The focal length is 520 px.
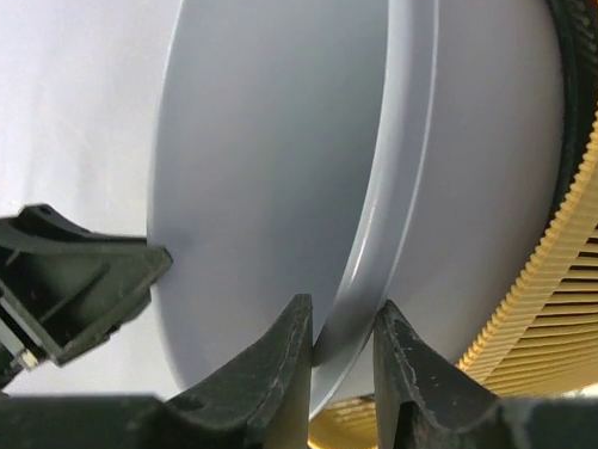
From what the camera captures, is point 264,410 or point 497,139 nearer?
point 264,410

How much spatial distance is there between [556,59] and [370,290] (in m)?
0.108

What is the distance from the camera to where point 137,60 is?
1.900 ft

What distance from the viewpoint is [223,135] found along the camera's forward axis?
1.064ft

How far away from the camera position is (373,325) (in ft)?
0.473

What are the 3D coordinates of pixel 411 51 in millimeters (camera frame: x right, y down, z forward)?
(29, -44, 130)

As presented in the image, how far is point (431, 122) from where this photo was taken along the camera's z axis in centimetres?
13.1

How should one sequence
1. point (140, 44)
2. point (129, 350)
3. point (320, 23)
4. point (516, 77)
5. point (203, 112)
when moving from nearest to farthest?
point (516, 77) → point (320, 23) → point (203, 112) → point (140, 44) → point (129, 350)

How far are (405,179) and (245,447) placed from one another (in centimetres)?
8.8

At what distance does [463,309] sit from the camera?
0.542ft

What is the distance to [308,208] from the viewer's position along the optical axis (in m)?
0.326

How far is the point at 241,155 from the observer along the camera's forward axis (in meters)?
0.328

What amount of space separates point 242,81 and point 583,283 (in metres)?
0.218

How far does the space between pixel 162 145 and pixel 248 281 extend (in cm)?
9.8

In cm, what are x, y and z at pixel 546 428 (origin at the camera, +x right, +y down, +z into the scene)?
(1.7, 1.4, 3.3)

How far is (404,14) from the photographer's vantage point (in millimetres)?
132

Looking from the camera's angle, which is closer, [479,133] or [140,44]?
[479,133]

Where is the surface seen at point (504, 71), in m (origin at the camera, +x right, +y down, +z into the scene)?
(0.062, -0.046, 0.152)

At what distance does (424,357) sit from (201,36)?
0.844ft

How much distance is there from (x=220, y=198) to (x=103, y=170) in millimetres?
340

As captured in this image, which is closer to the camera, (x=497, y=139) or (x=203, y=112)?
(x=497, y=139)

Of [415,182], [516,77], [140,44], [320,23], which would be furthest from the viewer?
[140,44]

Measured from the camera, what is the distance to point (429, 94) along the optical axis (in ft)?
0.427
